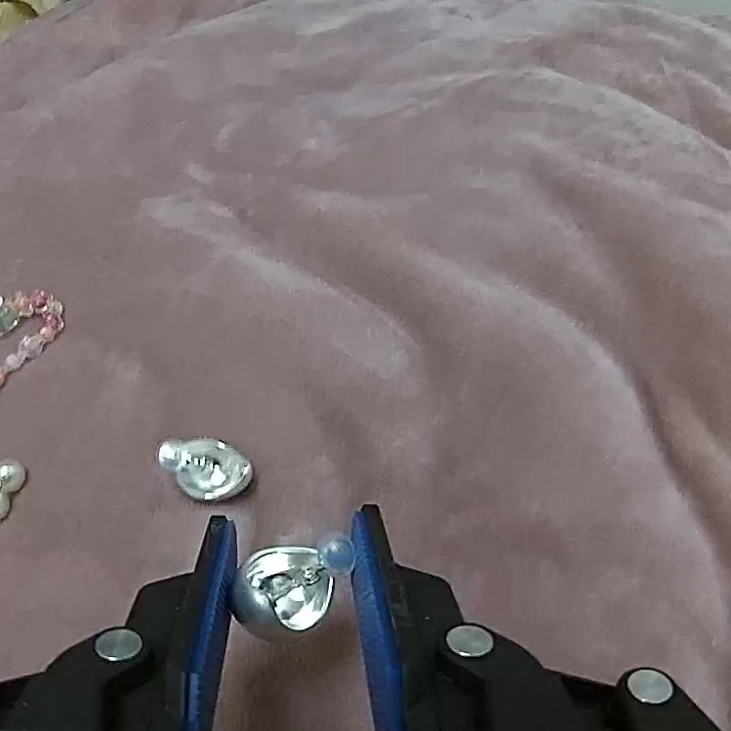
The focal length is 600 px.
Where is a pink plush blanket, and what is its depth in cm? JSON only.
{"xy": [492, 214], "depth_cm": 22.3}
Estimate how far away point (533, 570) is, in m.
0.135
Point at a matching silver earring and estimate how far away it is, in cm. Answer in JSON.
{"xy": [206, 468], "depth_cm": 18.1}
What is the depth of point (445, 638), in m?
0.075
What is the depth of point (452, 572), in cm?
14.4
